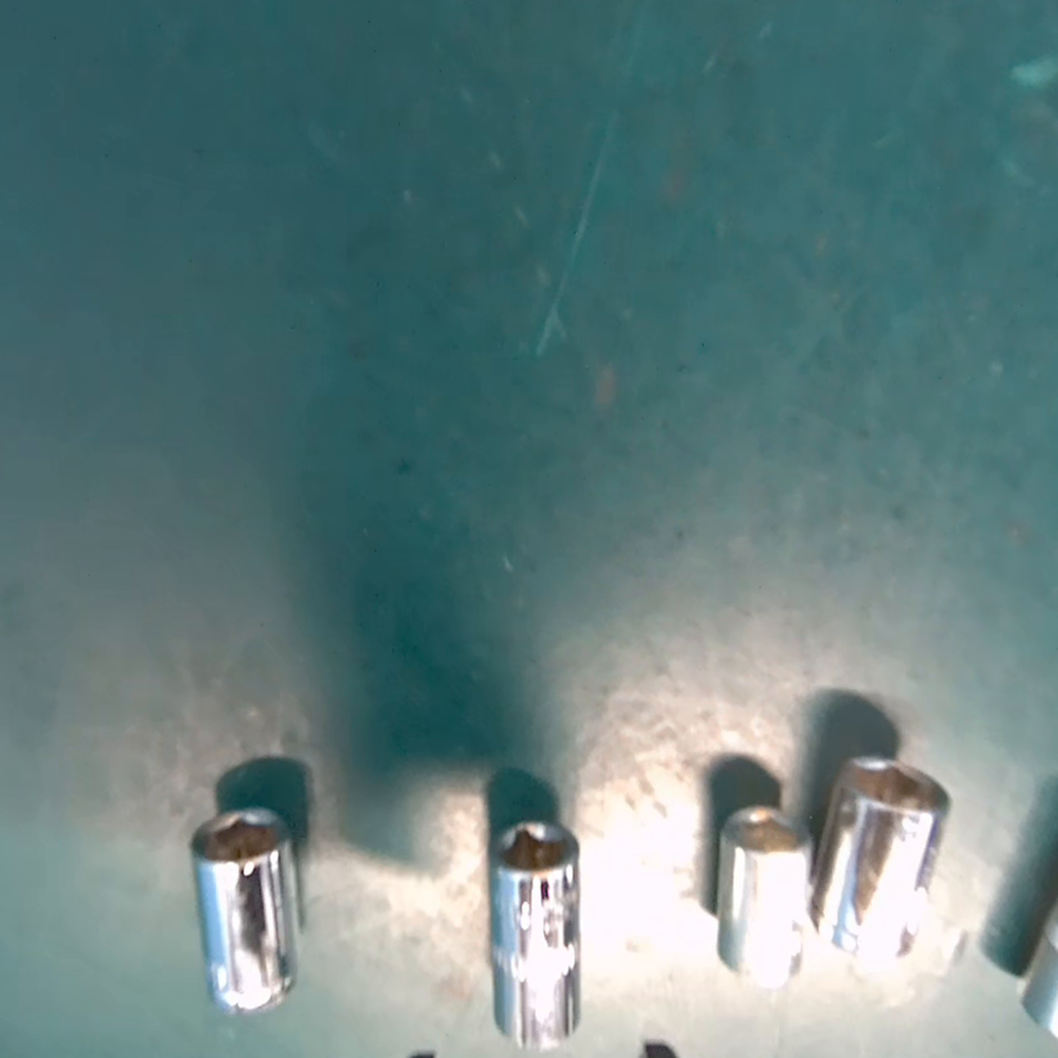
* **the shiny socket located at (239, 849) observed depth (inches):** 4.1
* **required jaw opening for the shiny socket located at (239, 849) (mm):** 11
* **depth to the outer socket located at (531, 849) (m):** 0.110
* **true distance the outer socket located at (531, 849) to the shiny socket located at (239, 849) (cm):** 3.5
